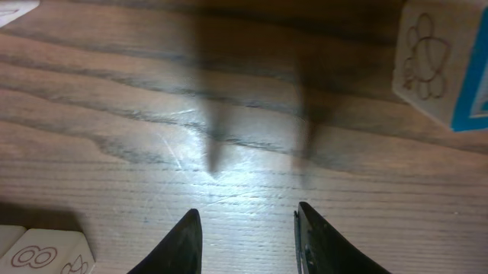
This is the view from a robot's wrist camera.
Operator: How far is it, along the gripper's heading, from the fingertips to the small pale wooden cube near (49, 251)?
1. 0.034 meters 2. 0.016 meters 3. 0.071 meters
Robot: 2. 0.016 meters
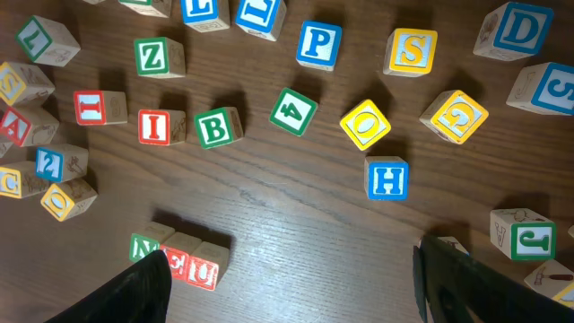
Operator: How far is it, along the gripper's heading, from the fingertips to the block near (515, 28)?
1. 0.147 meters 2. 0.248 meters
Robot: 1. 0.147 meters
